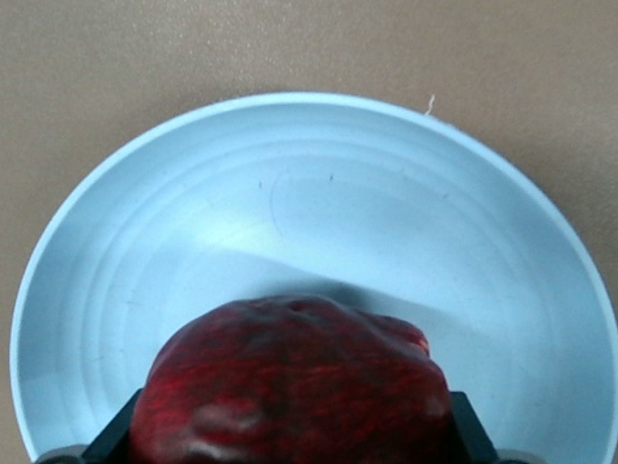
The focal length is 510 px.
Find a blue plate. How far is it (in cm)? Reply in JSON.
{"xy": [303, 213], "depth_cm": 17.1}
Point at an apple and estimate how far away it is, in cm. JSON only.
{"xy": [290, 429], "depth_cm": 11.0}
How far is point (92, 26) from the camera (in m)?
0.168
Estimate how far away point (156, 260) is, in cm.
17.5
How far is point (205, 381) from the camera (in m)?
0.114
